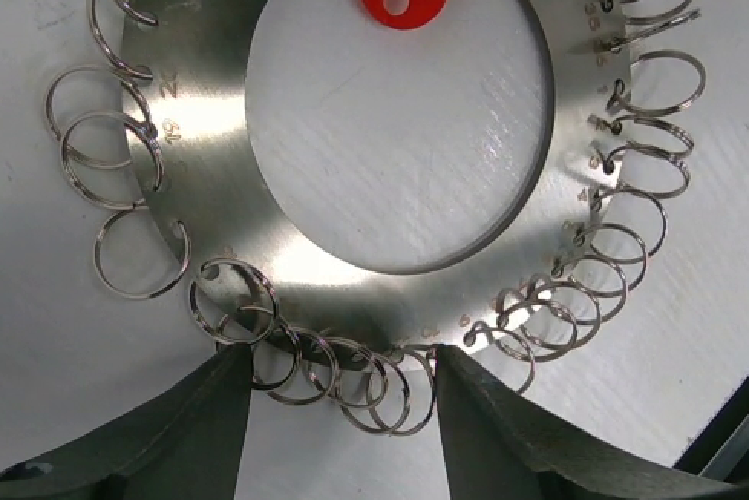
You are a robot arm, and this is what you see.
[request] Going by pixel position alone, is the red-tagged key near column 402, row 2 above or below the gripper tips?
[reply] above
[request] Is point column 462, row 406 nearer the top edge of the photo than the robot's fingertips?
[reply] no
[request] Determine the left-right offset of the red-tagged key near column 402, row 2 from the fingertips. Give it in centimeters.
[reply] 1.5 cm to the right
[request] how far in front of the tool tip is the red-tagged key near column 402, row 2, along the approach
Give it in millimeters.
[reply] 65 mm
